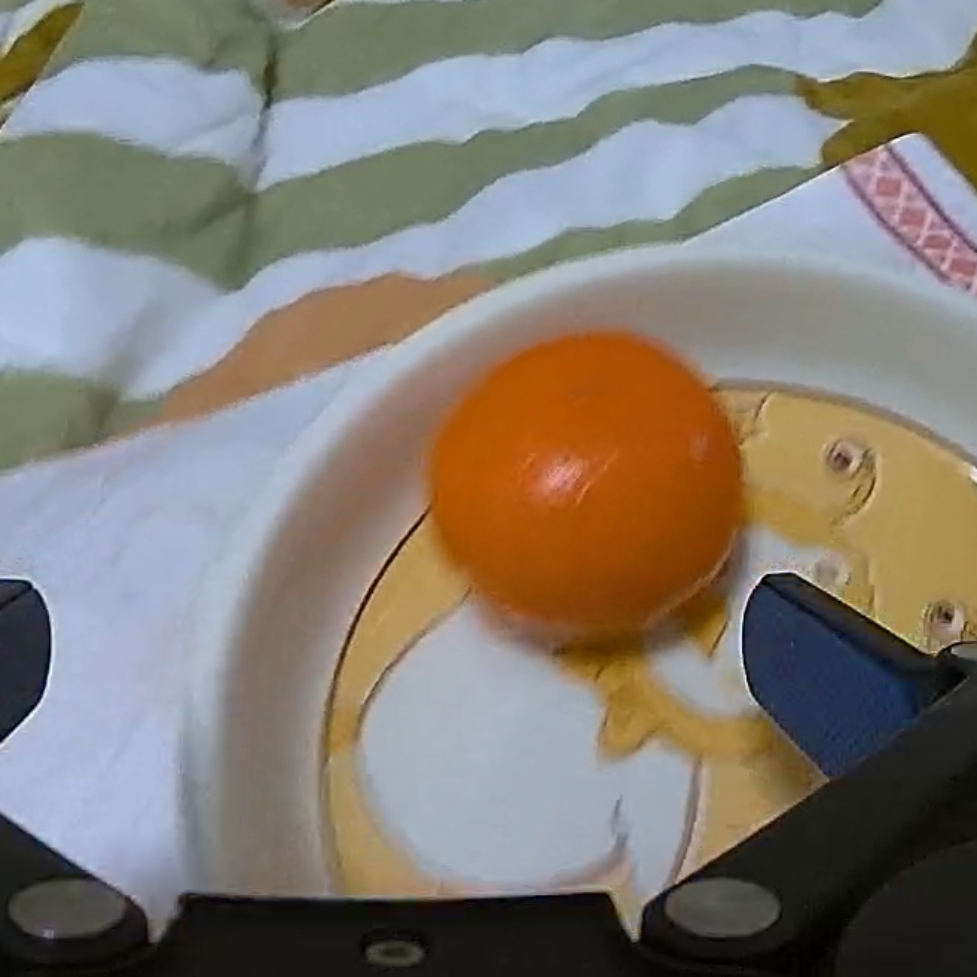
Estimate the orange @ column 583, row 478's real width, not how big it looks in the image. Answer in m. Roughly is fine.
Approximately 0.06 m.

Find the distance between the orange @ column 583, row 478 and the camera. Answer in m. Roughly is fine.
Approximately 0.19 m.

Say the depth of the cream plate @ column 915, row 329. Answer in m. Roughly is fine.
Approximately 0.22 m.

